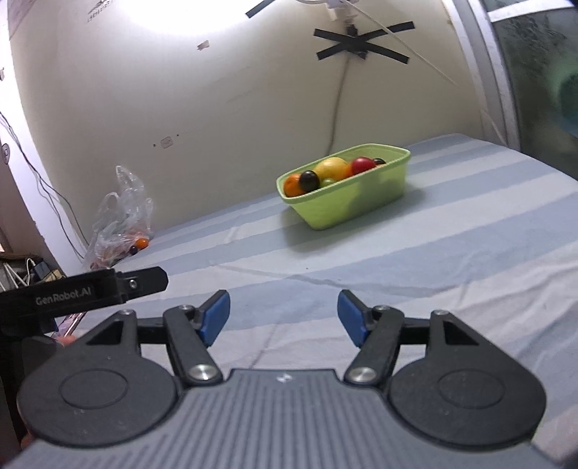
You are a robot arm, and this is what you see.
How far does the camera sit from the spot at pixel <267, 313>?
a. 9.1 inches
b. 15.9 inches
a. 9.1 inches
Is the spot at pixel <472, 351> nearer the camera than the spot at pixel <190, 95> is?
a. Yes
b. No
a. Yes
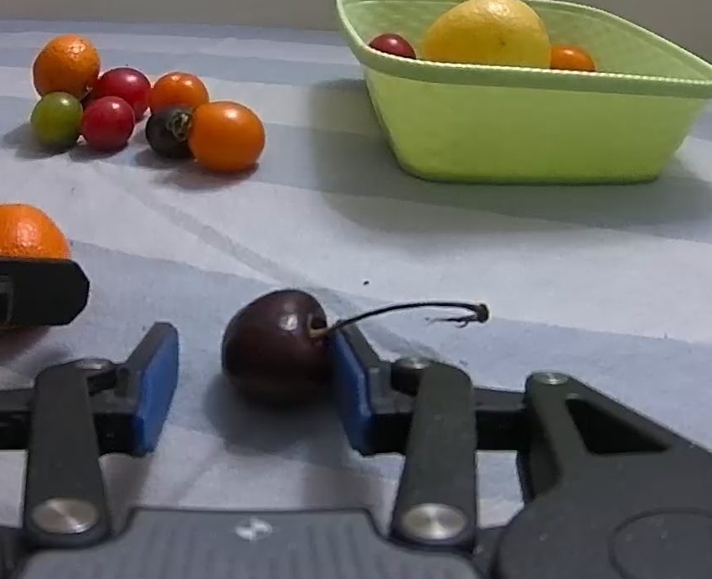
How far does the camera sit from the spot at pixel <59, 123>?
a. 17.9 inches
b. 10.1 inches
b. 10.1 inches
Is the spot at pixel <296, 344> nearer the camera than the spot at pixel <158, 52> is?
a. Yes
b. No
a. Yes
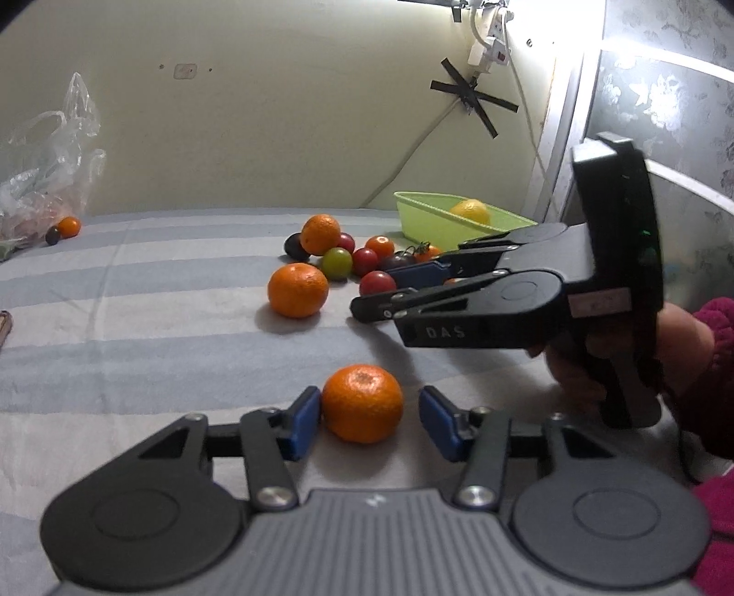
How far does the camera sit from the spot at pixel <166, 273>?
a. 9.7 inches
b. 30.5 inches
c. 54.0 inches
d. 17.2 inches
a. 9.7 inches
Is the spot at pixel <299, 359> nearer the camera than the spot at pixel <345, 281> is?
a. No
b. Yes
b. Yes
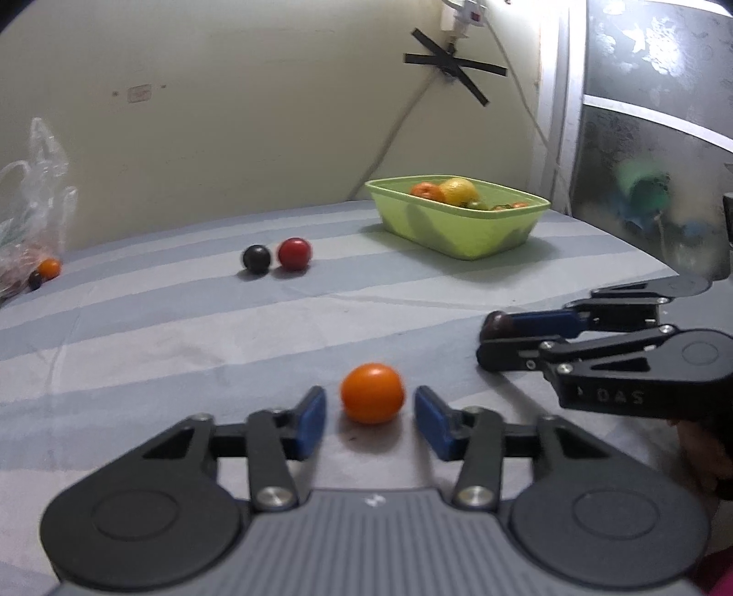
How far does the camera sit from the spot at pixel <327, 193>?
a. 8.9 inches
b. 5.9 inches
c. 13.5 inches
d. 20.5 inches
d. 20.5 inches
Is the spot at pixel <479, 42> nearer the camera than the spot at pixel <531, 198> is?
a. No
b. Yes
a. No
